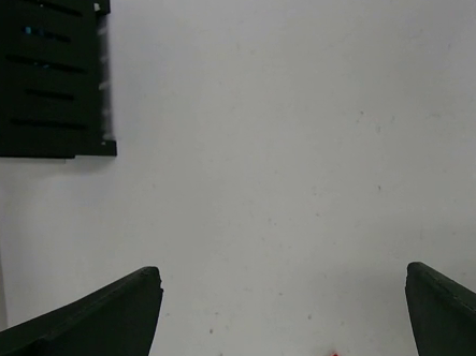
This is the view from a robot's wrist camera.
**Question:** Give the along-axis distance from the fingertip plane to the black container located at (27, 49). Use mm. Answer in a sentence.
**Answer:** The forward distance from the fingertips along the tool axis to the black container located at (27, 49) is 322 mm.

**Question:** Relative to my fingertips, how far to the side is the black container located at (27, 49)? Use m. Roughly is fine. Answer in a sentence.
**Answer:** Compared with the fingertips, the black container located at (27, 49) sits off to the side by 0.27 m left.

